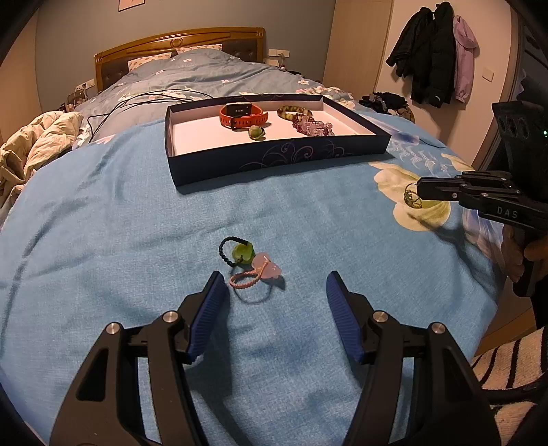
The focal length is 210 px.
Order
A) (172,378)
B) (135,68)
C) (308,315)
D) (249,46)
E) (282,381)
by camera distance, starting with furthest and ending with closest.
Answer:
1. (249,46)
2. (135,68)
3. (308,315)
4. (282,381)
5. (172,378)

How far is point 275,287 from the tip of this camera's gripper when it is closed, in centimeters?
0.7

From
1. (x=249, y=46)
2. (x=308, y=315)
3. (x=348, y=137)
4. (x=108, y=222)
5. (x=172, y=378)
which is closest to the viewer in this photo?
(x=172, y=378)

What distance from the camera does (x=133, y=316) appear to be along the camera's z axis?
97 millimetres

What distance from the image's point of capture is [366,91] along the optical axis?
1708mm

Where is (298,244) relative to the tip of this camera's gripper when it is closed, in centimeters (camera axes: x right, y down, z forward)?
(1.7, -1.9, 2.2)

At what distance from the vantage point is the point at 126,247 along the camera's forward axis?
13.0cm

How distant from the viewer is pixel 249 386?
83mm

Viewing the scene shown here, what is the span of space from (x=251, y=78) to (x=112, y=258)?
4.061 feet

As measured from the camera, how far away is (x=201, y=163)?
0.18 meters

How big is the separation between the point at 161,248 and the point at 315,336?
0.12 metres

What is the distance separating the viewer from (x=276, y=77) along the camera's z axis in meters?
1.00

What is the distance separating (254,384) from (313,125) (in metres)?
0.30

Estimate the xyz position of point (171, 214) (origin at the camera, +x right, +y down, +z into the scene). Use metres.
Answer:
(-0.085, -0.006, 0.158)

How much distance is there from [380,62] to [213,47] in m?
1.61

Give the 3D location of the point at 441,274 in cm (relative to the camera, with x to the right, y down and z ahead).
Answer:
(14.8, 4.7, 14.0)

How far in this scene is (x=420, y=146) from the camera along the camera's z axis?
0.35m

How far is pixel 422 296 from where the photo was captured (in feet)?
0.41

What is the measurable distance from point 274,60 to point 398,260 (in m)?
2.56

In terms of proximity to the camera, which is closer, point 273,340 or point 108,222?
point 273,340

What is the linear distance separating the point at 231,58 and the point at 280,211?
6.752ft

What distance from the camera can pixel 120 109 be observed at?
0.44 meters

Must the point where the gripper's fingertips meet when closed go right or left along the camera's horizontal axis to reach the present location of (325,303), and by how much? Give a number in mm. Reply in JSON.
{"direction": "right", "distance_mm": 31}

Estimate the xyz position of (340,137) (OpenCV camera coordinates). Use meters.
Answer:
(0.076, -0.098, 0.224)

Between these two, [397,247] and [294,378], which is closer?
[294,378]

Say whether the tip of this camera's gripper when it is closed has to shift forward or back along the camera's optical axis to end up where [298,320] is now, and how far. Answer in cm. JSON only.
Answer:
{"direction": "back", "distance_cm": 1.8}

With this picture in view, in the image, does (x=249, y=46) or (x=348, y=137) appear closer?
(x=348, y=137)
